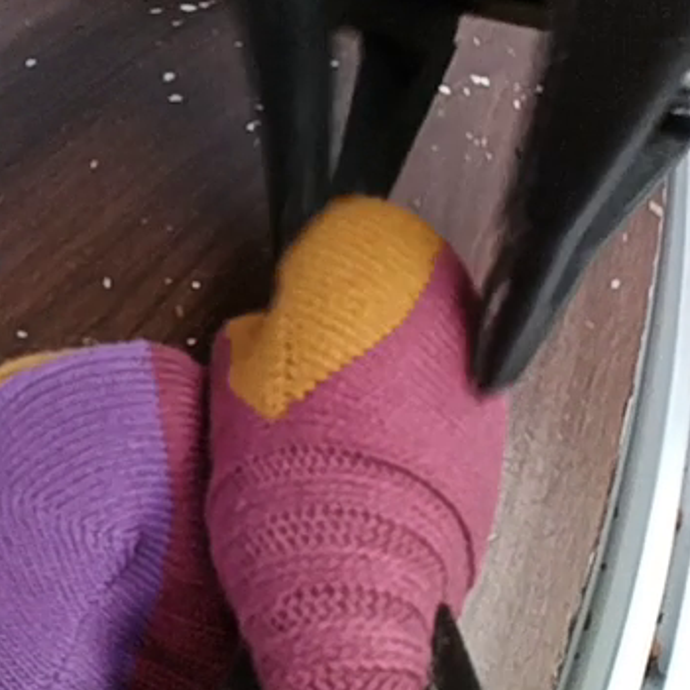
Query: how far is the sock near (356, 445) in front of gripper along the direction its pointing
Report lengths in centimeters.
Result: 0.6 cm
Query: In this camera frame, is the sock near (356, 445) above or below where the gripper is pointing, i.e. should it move up or down?
a. down b. up
Result: b
Query: How far do the fingertips need to slide left or right to match up with the sock near (356, 445)? Report lengths in centimeters.
Result: 0.1 cm to the right
